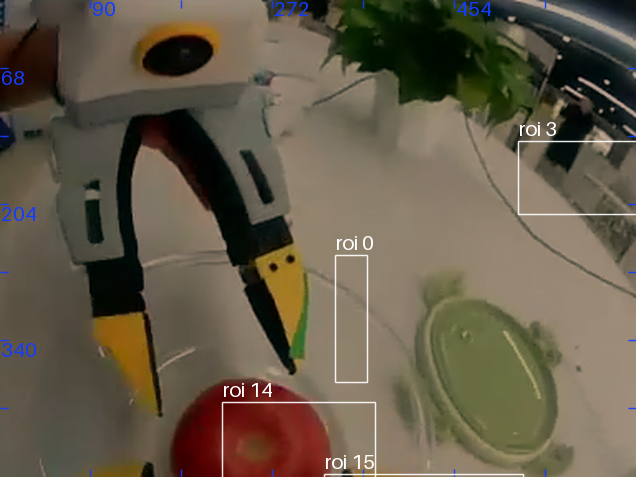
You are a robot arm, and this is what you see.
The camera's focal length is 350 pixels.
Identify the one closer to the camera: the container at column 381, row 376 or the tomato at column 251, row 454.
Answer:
That's the tomato.
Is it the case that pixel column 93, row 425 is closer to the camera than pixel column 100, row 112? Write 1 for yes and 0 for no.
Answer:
0
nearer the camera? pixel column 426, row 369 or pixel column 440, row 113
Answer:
Should be pixel column 426, row 369.
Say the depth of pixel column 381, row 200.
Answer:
I'd say 42.9 cm.
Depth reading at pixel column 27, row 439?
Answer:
The camera is 11.7 cm from pixel column 27, row 439.
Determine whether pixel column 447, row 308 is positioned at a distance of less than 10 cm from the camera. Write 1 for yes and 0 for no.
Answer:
0
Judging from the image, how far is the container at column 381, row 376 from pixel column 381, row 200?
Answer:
24.8 cm or so.
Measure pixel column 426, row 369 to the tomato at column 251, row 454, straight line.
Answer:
16.6 cm
